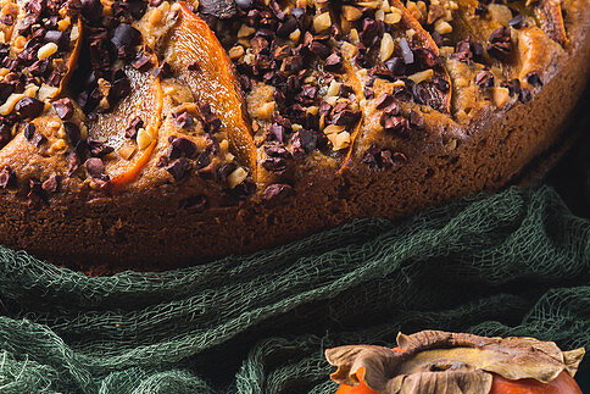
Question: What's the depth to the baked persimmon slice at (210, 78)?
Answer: Maybe 53.1 cm.

